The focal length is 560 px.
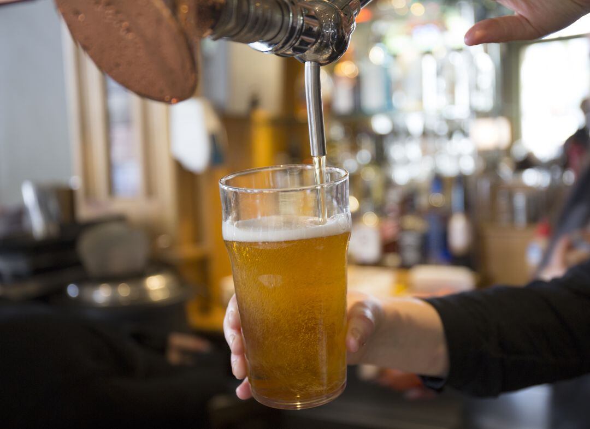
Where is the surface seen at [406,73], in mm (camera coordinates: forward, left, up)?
(3621, -718, 909)

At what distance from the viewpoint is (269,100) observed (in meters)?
3.63

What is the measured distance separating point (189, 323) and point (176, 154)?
868mm

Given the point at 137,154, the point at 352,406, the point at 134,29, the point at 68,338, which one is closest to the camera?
the point at 134,29

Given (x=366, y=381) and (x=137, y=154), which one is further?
(x=137, y=154)

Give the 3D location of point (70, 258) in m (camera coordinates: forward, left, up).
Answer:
(2.64, 1.06, -0.21)

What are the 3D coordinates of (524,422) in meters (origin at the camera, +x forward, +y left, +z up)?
(2.05, -0.84, -0.76)

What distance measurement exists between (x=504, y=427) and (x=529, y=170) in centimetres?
257

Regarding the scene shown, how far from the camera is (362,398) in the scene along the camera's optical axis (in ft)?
7.09

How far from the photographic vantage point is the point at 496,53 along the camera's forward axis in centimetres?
355

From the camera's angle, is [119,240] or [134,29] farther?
[119,240]

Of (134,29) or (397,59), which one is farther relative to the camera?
(397,59)

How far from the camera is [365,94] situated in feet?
12.1

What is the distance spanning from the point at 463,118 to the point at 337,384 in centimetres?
308

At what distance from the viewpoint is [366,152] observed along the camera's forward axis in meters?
3.98

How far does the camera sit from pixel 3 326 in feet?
5.36

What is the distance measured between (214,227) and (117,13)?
9.20 ft

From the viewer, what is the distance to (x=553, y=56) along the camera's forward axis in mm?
4988

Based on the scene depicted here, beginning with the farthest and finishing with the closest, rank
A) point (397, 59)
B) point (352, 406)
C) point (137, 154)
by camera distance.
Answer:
1. point (397, 59)
2. point (137, 154)
3. point (352, 406)

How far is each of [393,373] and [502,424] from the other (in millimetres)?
428

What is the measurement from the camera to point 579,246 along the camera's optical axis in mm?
2270

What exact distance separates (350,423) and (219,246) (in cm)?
151

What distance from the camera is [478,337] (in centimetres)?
98
